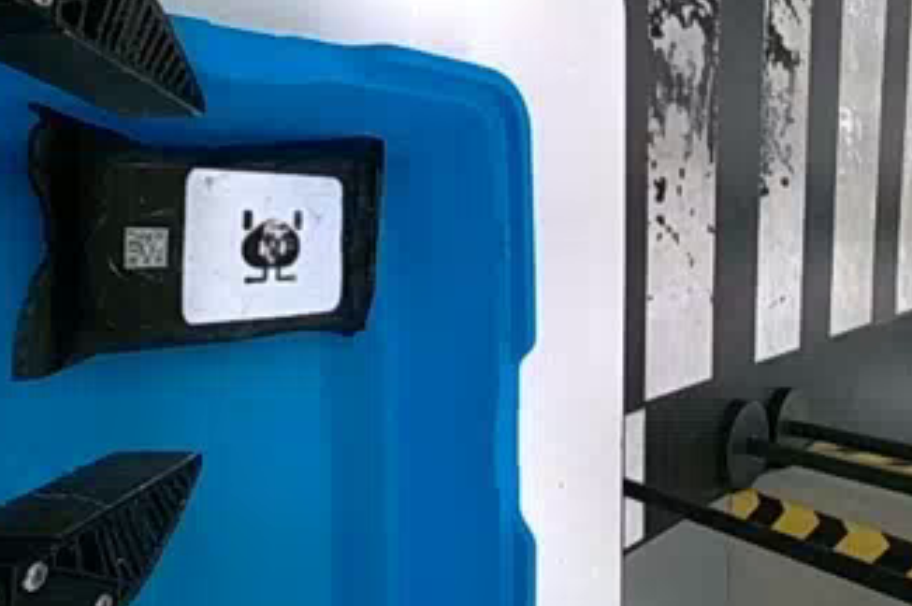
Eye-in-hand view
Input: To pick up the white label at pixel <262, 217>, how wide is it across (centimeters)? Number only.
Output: 6
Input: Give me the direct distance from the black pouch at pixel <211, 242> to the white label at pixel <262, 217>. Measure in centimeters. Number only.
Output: 2
